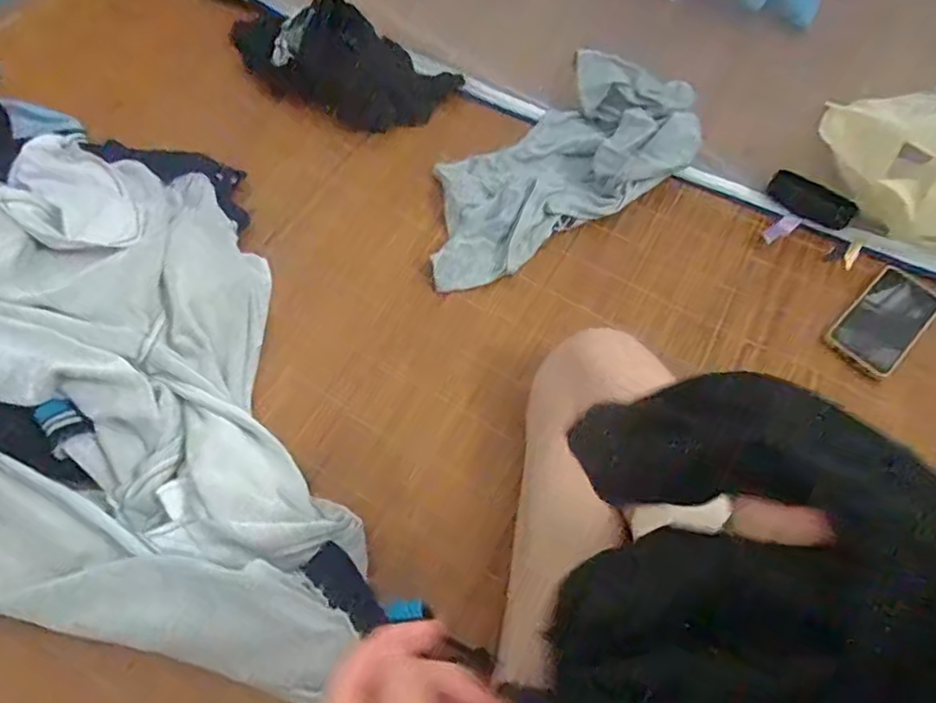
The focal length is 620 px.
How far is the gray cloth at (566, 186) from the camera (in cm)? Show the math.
Edge pixels: (431, 262), (694, 89)
Physical size ≈ 39.4 cm
Apparent size = sqrt((694 - 431)^2 + (262 - 89)^2) = 315 px
Distance = focal length * physical size / apparent size = 620 * 39.4 / 315 = 77.5 cm
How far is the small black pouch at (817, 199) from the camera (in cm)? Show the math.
Edge pixels: (768, 181), (851, 220)
Physical size ≈ 11.5 cm
Apparent size = sqrt((851 - 768)^2 + (220 - 181)^2) = 92 px
Distance = focal length * physical size / apparent size = 620 * 11.5 / 92 = 77.5 cm
